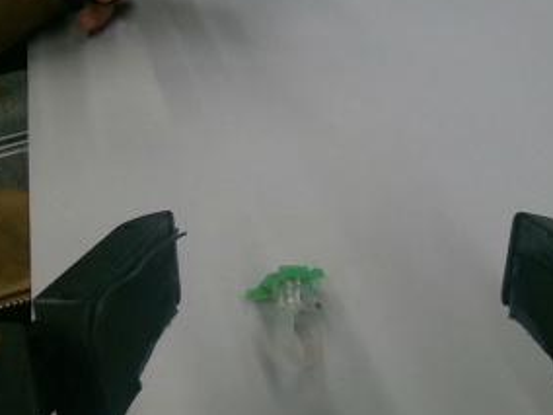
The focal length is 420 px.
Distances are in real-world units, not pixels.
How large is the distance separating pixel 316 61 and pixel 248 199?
0.107 m

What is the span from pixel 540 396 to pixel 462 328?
31 mm

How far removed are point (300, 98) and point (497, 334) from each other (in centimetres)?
15.0

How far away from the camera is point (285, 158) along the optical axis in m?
0.204

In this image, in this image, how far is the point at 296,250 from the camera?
0.567ft

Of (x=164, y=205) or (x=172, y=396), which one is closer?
(x=172, y=396)

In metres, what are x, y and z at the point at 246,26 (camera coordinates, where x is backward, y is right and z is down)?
(-0.279, -0.019, -0.119)

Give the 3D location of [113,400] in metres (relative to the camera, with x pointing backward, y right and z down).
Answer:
(-0.067, -0.025, 0.030)

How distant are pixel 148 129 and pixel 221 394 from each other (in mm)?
140

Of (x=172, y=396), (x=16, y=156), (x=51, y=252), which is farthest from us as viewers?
(x=16, y=156)

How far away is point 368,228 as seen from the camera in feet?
0.575

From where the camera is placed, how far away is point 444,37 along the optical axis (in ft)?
0.832

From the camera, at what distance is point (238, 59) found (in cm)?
25.7

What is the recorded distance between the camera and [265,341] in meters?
0.151

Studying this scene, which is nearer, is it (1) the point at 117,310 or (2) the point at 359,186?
(1) the point at 117,310

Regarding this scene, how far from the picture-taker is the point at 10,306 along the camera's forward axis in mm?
194

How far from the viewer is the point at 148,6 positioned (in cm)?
30.5

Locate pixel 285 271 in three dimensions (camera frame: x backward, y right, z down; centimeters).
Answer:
(-14.5, 0.3, 2.2)

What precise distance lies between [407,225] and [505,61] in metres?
0.134

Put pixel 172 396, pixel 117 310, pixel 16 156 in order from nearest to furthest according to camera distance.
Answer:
1. pixel 117 310
2. pixel 172 396
3. pixel 16 156

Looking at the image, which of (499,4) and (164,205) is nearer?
(164,205)

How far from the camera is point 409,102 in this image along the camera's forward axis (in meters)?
0.221

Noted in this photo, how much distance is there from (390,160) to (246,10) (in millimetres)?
165
